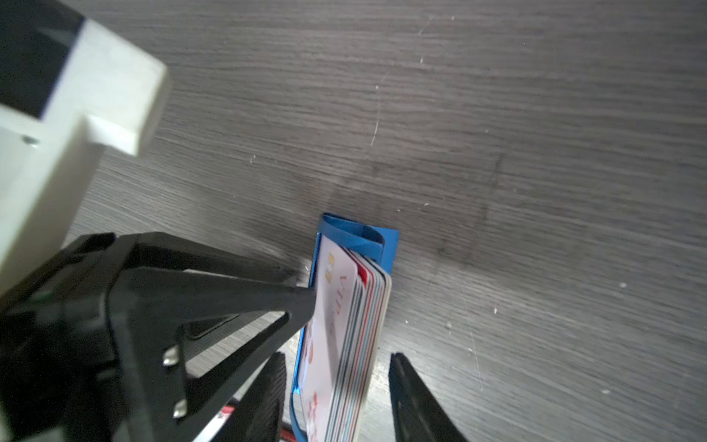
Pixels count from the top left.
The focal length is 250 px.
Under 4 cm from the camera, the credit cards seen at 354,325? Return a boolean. false
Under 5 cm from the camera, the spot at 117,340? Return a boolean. false
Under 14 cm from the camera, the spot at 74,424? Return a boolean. true
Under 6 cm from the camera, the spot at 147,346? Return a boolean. false
